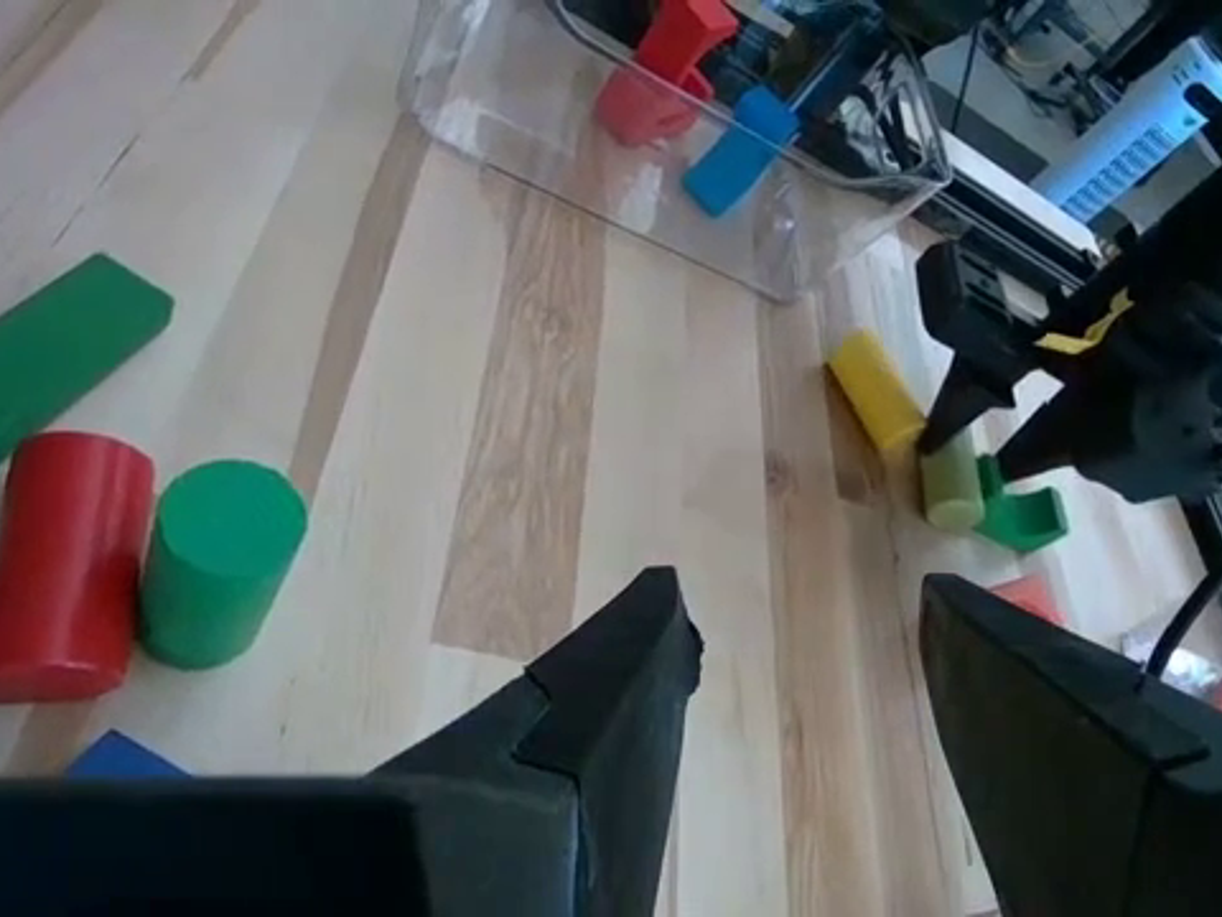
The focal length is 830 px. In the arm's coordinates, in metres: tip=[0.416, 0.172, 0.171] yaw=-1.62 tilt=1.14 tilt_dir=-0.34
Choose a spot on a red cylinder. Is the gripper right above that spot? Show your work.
Red cylinder: pixel (49, 653)
Going straight down, the gripper lands at: (433, 881)
Error right in the image ~ -0.099 m
Error up in the image ~ 0.026 m
Image right, in the arm's axes = (cos(yaw), sin(yaw)) = (cos(-1.62), sin(-1.62)) = (-0.049, -0.999)
Image up, in the arm's axes = (-sin(yaw), cos(yaw)) = (0.999, -0.049)
Move = error right * image right + error up * image up = -0.099 * (-0.049, -0.999) + 0.026 * (0.999, -0.049) = (0.031, 0.098) m
Target = tip + move = (0.416, 0.172) + (0.031, 0.098) = (0.447, 0.270) m
Length of the move = sqrt(0.031**2 + 0.098**2) = 0.103 m
Lined up (within 0.02 m)? 0.103 >= 0.02, so no
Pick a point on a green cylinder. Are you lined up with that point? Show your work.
Green cylinder: pixel (230, 513)
Going straight down, the gripper lands at: (433, 881)
Error right in the image ~ -0.077 m
Error up in the image ~ 0.052 m
Image right, in the arm's axes = (cos(yaw), sin(yaw)) = (cos(-1.62), sin(-1.62)) = (-0.049, -0.999)
Image up, in the arm's axes = (-sin(yaw), cos(yaw)) = (0.999, -0.049)
Move = error right * image right + error up * image up = -0.077 * (-0.049, -0.999) + 0.052 * (0.999, -0.049) = (0.056, 0.074) m
Target = tip + move = (0.416, 0.172) + (0.056, 0.074) = (0.472, 0.246) m
Length of the move = sqrt(0.056**2 + 0.074**2) = 0.093 m
Lined up (within 0.02 m)? 0.093 >= 0.02, so no
